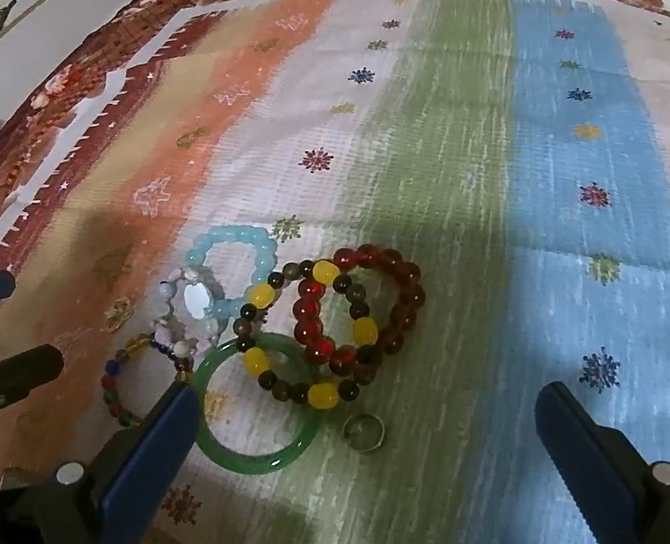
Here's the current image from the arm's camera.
The photo places point (519, 482) at a depth of 150 millimeters.
The photo places point (485, 106) at a depth of 280 millimeters.
The photo places point (506, 178) at a depth of 240 millimeters.
The photo places point (535, 466) at a depth of 152 millimeters.
